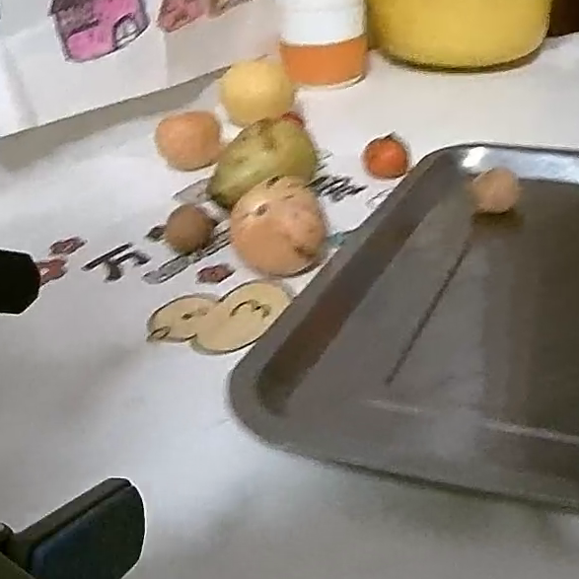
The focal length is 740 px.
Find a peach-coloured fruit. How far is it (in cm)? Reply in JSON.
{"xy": [277, 228], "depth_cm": 35.3}
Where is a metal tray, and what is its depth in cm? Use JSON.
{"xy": [532, 339], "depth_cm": 32.0}
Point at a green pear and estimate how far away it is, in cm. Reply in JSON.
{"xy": [265, 152], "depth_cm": 41.2}
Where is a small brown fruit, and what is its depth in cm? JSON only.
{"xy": [494, 191], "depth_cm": 41.1}
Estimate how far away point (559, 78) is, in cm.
65.4
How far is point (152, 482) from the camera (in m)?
0.26
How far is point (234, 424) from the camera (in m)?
0.28
